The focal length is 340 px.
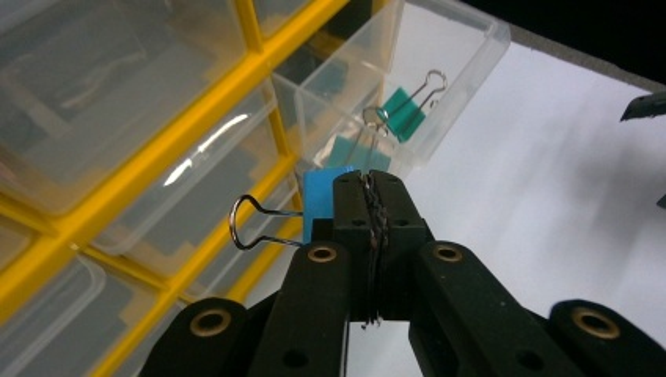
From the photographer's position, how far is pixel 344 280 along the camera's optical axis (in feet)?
0.218

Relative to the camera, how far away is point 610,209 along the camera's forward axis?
1.188 ft

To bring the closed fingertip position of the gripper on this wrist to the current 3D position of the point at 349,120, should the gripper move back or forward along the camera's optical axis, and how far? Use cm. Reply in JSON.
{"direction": "forward", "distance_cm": 7.1}

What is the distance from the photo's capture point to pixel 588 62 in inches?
46.84

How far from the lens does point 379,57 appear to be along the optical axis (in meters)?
0.259

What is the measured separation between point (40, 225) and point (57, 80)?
54 millimetres

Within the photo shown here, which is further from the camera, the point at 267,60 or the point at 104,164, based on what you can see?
the point at 267,60

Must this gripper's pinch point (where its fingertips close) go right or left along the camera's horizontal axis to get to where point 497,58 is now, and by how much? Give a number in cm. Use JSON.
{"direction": "right", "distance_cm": 9.0}

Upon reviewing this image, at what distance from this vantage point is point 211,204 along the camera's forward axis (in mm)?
211

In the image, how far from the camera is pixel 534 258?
339 mm

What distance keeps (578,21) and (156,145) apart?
146.7 cm

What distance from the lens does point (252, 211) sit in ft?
0.806

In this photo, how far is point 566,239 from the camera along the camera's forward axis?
0.348 metres

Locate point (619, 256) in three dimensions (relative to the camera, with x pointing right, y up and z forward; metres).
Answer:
(0.287, -0.068, 0.339)

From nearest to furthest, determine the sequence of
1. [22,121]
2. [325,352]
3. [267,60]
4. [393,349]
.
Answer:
[325,352] → [22,121] → [267,60] → [393,349]

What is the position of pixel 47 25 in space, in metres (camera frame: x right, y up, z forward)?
(-0.083, 0.048, 0.099)

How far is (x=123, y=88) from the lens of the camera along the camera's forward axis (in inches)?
5.03

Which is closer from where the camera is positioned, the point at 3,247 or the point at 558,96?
the point at 3,247

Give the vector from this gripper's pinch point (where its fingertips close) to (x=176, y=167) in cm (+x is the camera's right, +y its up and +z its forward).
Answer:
(-8.4, 1.8, 4.8)

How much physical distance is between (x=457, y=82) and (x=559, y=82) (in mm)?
355

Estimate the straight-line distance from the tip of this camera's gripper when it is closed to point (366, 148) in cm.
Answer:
8.8

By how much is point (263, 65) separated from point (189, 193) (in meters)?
0.081

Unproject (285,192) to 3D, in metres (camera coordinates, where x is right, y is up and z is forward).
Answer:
(-0.038, -0.003, 0.268)

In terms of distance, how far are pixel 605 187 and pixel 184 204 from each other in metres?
0.427

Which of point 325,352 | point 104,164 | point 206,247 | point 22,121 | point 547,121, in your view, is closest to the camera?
point 325,352

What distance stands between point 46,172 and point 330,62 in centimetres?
14.7

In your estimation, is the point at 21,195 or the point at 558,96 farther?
the point at 558,96
